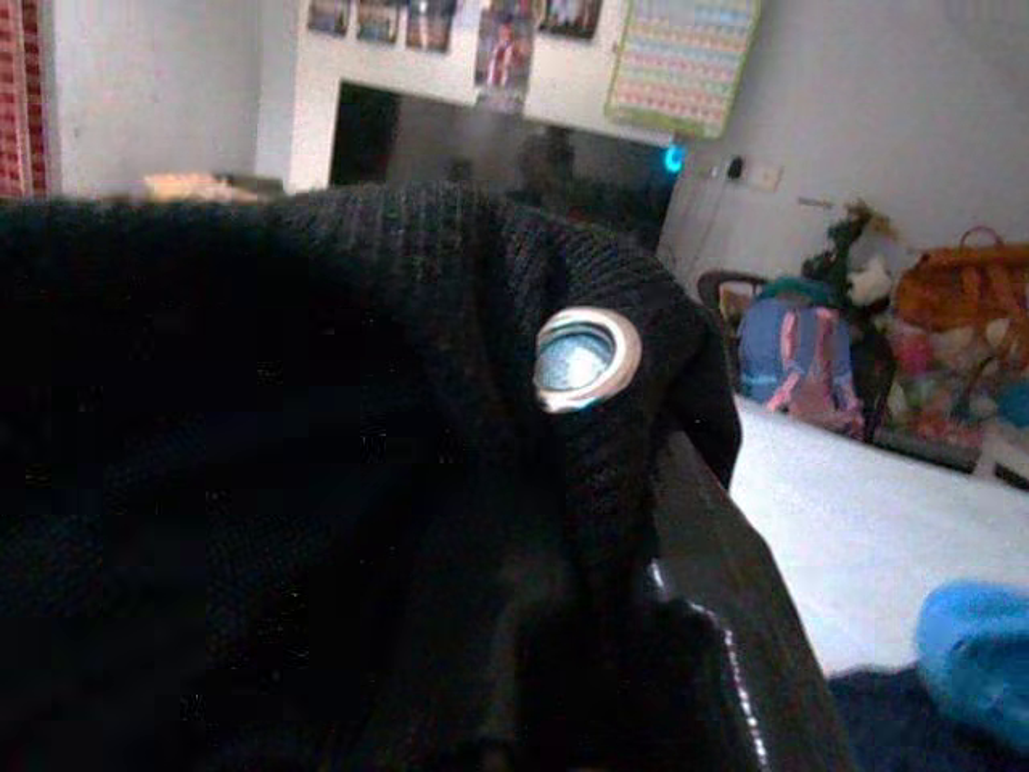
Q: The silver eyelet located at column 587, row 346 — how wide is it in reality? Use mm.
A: 11 mm
